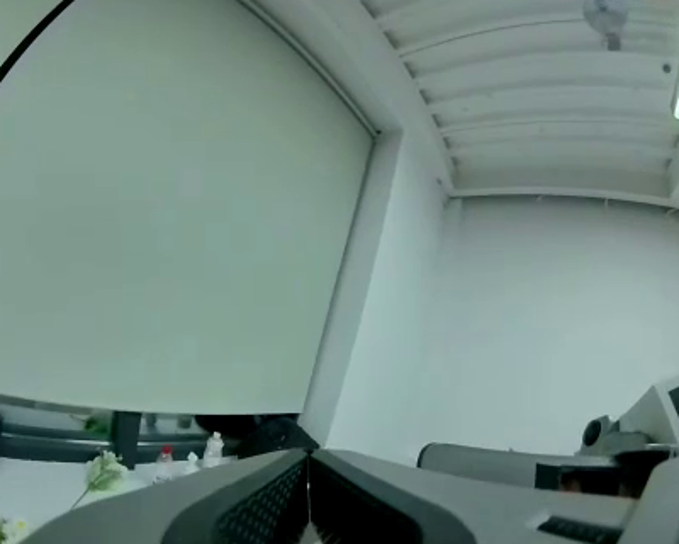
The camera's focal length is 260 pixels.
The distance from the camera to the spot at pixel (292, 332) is 125.4 centimetres.
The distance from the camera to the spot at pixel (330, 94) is 145.8 centimetres.
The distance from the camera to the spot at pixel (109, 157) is 64.8 centimetres.
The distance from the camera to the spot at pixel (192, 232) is 88.0 centimetres.
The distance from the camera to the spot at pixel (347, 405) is 129.9 centimetres.
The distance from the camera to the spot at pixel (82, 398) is 52.9 centimetres.
